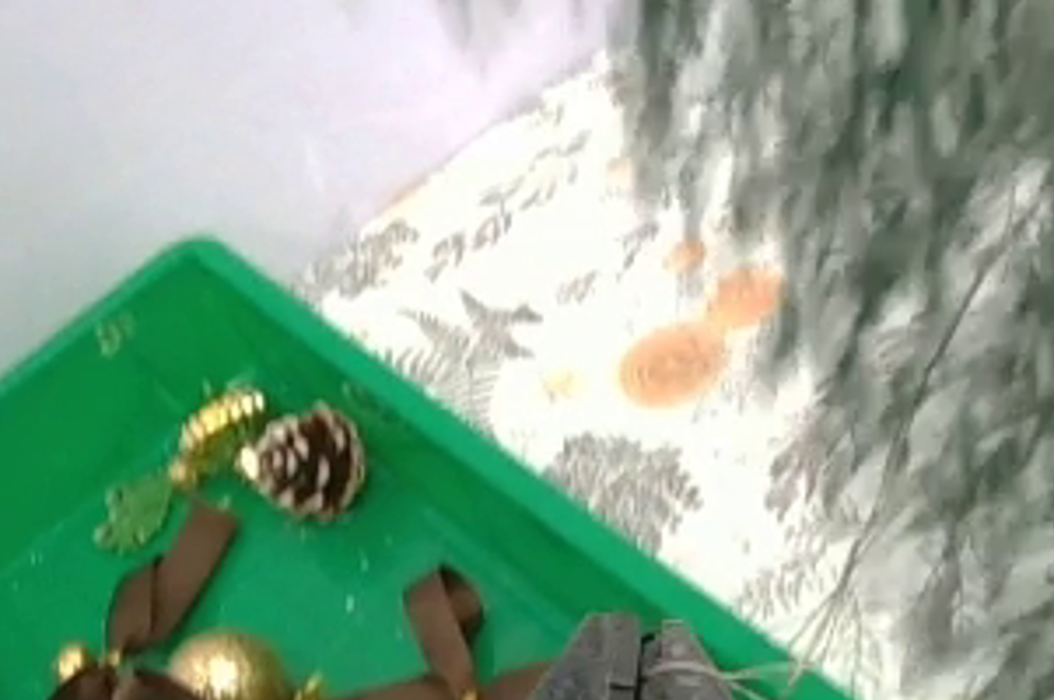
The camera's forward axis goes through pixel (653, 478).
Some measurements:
<question>Assuming the axes x right, y down, z forward, what is the location of the frosted pine cone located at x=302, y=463 in centimetres relative to the camera?</question>
<answer>(-12.1, -0.5, 47.1)</answer>
